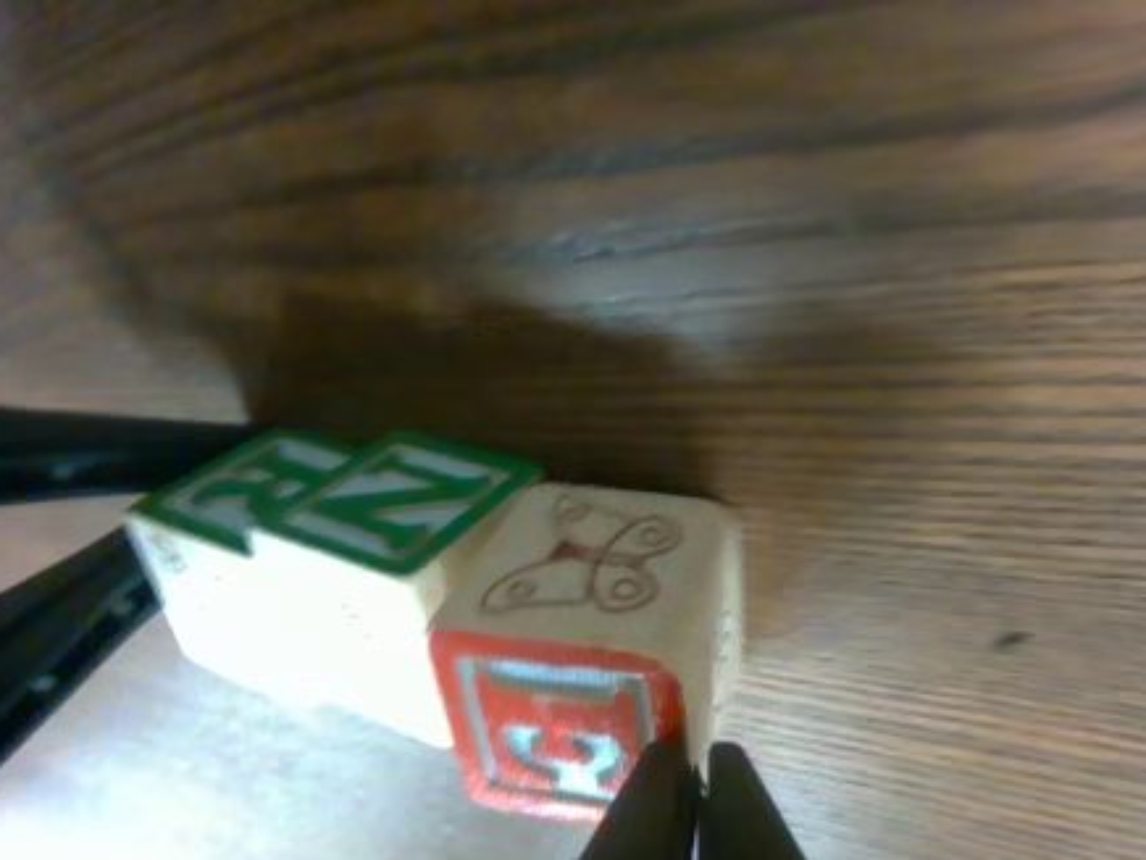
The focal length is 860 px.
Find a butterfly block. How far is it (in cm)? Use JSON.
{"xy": [584, 629], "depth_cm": 9.4}
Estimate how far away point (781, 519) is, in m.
0.110
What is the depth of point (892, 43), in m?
0.078
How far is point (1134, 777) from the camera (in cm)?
10.4
